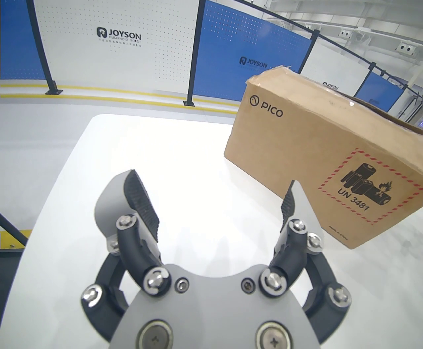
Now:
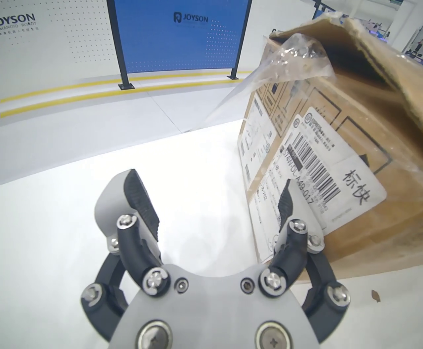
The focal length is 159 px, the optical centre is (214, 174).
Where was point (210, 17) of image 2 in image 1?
[269, 64]
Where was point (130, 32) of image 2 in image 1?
[204, 65]
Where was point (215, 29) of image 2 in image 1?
hidden
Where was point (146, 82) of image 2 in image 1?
[205, 104]
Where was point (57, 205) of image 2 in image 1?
[160, 131]
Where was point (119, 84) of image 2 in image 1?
[184, 101]
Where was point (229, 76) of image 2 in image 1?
hidden
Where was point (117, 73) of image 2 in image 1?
[185, 92]
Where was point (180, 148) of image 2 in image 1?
[222, 129]
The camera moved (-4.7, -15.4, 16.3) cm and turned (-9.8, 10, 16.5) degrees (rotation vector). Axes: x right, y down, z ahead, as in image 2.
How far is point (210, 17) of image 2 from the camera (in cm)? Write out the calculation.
In image 1: (269, 64)
Lens distortion: too large to triangulate
Depth by eye ≈ 158.3 cm
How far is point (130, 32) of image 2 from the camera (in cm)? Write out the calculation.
In image 1: (204, 65)
Lens distortion: too large to triangulate
Depth by eye ≈ 135.0 cm
